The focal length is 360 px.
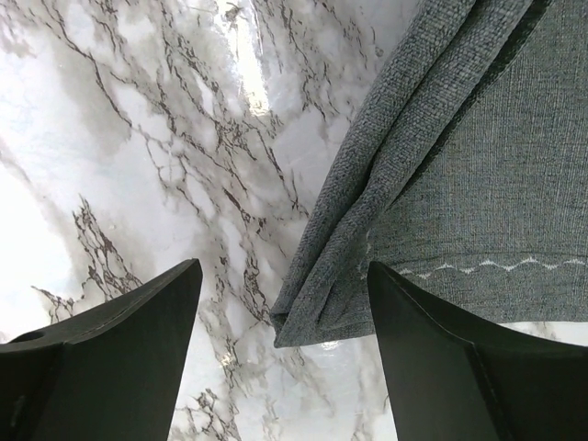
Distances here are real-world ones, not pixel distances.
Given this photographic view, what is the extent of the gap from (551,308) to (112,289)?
9.11 inches

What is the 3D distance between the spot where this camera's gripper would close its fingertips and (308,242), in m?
0.024

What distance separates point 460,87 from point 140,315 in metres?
0.105

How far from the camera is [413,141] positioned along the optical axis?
0.343 ft

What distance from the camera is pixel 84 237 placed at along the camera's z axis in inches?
7.37

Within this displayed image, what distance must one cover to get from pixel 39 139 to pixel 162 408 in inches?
5.86

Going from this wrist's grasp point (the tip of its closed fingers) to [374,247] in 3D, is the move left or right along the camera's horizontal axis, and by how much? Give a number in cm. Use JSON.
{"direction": "right", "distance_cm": 4.3}

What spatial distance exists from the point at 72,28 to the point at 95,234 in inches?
3.91

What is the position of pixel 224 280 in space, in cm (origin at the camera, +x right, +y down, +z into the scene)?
(-3.8, 2.9, 19.0)

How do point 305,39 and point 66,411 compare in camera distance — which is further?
point 305,39

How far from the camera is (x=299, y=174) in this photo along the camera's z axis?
0.178 meters

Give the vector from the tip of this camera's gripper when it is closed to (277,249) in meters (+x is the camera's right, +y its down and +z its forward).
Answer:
(-0.003, -0.006, 0.036)

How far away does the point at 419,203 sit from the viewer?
0.567 ft

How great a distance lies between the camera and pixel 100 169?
0.180 meters

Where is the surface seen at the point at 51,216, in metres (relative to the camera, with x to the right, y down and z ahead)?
(-0.127, -0.004, 0.185)

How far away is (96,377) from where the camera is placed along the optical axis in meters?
0.075

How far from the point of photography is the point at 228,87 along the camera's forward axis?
6.73 inches

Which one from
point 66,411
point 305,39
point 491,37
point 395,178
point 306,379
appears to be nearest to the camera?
point 66,411

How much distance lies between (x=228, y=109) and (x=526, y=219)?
0.510 feet

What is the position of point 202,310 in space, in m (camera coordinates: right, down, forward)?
(-0.051, 0.046, 0.193)

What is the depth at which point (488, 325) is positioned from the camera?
8.1 cm

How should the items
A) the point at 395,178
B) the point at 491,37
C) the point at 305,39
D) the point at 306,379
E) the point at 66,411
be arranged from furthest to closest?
the point at 306,379
the point at 305,39
the point at 395,178
the point at 491,37
the point at 66,411

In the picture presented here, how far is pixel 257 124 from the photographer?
0.571 ft

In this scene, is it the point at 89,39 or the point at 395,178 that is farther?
the point at 89,39

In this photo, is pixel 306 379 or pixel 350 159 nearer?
pixel 350 159

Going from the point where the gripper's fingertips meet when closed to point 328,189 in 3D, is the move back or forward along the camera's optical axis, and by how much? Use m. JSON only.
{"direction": "back", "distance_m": 0.029}

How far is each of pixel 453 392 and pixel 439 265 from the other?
11.7 centimetres
